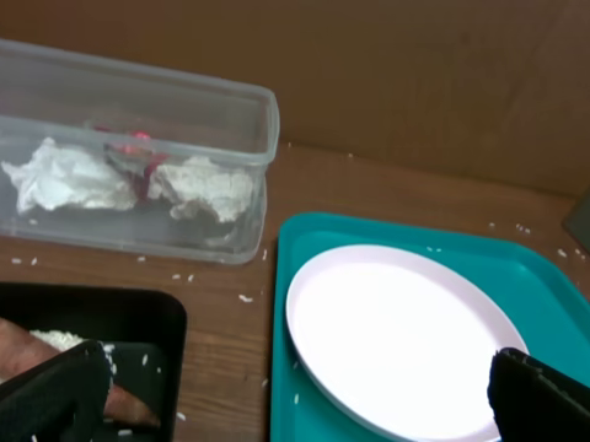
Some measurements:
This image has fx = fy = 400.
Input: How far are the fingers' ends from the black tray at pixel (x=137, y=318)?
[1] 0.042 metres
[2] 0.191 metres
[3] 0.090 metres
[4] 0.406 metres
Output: [2] 0.191 metres
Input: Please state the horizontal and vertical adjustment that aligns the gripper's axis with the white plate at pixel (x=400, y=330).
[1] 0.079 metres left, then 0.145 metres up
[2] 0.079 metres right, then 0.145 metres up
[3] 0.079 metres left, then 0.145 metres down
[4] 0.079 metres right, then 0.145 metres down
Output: [4] 0.079 metres right, then 0.145 metres down
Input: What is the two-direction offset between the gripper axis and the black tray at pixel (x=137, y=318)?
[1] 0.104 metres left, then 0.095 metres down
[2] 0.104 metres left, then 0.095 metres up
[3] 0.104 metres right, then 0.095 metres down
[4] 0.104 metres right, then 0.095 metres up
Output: [1] 0.104 metres left, then 0.095 metres down
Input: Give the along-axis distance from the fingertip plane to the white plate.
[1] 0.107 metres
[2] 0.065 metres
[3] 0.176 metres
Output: [3] 0.176 metres
